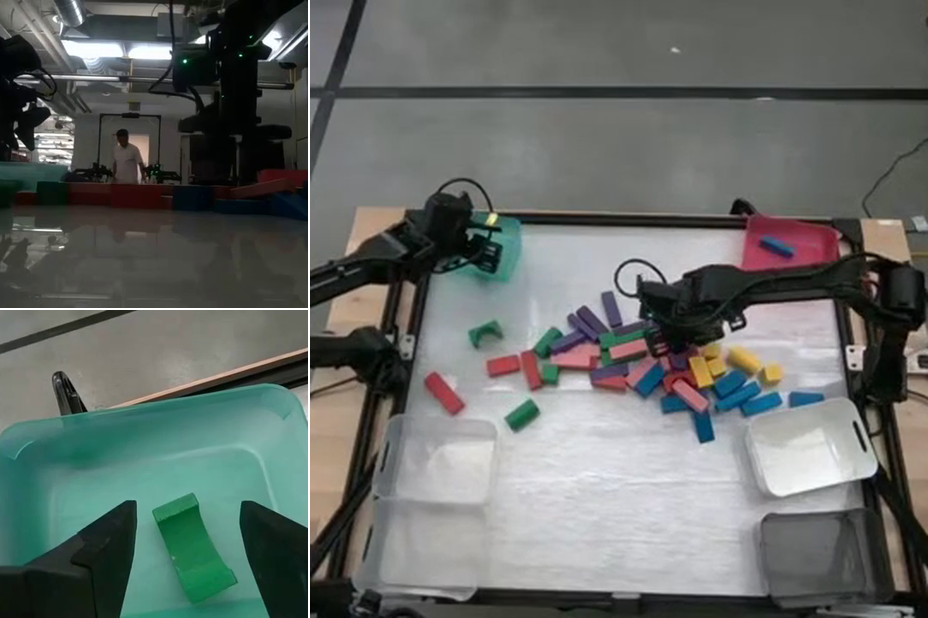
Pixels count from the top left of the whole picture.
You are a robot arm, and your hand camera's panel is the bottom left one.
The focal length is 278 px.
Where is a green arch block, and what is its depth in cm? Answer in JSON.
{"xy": [191, 549], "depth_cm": 18.1}
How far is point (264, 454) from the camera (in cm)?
21.5
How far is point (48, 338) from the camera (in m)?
1.500
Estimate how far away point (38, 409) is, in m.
1.331
